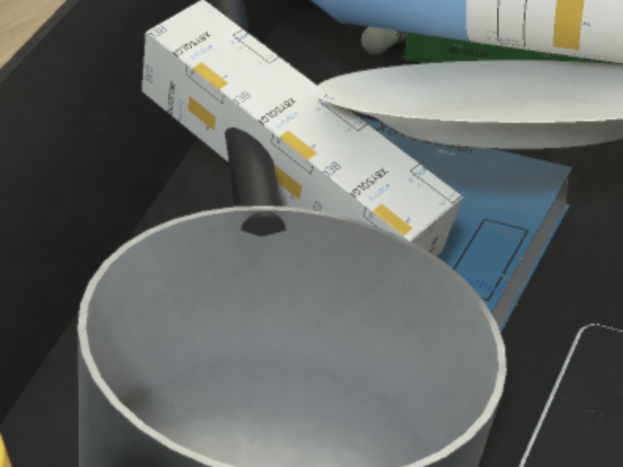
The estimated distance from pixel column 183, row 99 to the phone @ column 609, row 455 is 273mm.
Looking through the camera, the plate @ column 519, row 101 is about 652mm away.
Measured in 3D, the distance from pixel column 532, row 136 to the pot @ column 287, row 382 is 169mm.
